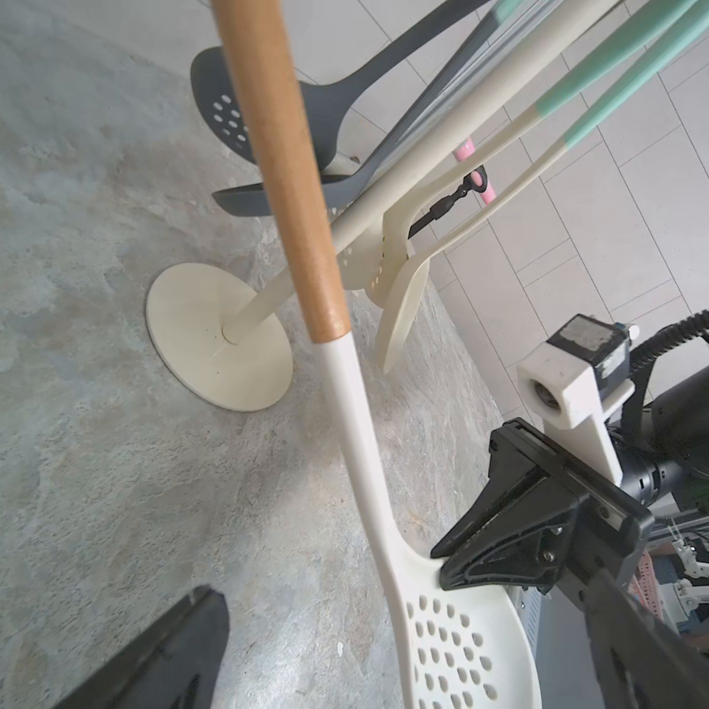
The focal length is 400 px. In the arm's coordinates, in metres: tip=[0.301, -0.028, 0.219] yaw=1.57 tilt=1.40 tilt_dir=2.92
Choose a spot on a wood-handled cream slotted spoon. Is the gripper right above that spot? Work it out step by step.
Wood-handled cream slotted spoon: pixel (459, 636)
Going straight down, the gripper lands: below the image
Offset right in the image ≈ 0.124 m
Offset up in the image ≈ 0.028 m
Image right, in the arm's axes = (cos(yaw), sin(yaw)) = (cos(1.57), sin(1.57)) = (0.001, 1.000)
Image up, in the arm's axes = (-sin(yaw), cos(yaw)) = (-1.000, 0.001)
Move = offset right · image right + offset up · image up = 0.124 · (0.001, 1.000) + 0.028 · (-1.000, 0.001) = (-0.028, 0.124) m
New position = tip + move = (0.301, -0.028) + (-0.028, 0.124) = (0.273, 0.096) m
Distance to move = √((-0.028)² + 0.124²) = 0.127 m
Lined up (within 0.02 m)? 0.127 ≥ 0.02, so no
